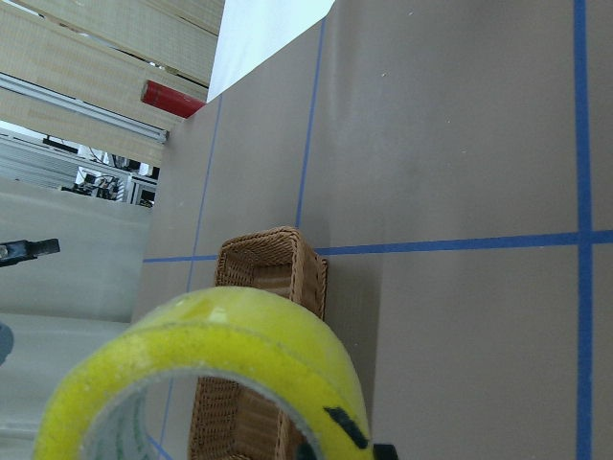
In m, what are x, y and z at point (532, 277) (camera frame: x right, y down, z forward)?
(0.186, 0.040, 0.365)

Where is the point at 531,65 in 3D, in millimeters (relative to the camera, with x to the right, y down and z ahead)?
(207, -150, 407)

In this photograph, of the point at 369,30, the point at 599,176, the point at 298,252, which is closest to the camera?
the point at 599,176

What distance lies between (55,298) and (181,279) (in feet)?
3.05

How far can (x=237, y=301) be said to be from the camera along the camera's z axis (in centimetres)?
13.2

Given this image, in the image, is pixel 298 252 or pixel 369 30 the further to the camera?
pixel 369 30

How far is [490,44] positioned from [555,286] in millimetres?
253

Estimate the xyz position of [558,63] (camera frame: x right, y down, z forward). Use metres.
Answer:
(0.221, -0.144, 0.385)

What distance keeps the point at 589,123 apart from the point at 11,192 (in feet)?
6.06

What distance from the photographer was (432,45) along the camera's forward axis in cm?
51.6

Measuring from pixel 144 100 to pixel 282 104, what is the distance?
58.5 centimetres

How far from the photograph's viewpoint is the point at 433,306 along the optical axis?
43.8 centimetres

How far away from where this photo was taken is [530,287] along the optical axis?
14.36 inches

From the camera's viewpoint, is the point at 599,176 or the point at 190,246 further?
the point at 190,246

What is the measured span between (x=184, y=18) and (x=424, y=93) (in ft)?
5.89

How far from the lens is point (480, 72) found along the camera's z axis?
45.2 centimetres

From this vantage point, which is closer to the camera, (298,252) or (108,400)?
(108,400)

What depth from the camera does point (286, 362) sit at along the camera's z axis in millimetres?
113

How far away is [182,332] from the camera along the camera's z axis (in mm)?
115

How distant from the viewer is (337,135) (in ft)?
2.08

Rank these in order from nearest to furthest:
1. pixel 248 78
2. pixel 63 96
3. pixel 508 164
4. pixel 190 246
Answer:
pixel 508 164 < pixel 248 78 < pixel 190 246 < pixel 63 96

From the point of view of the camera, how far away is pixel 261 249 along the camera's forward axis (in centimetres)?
64.5

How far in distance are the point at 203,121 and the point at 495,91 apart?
0.84 meters
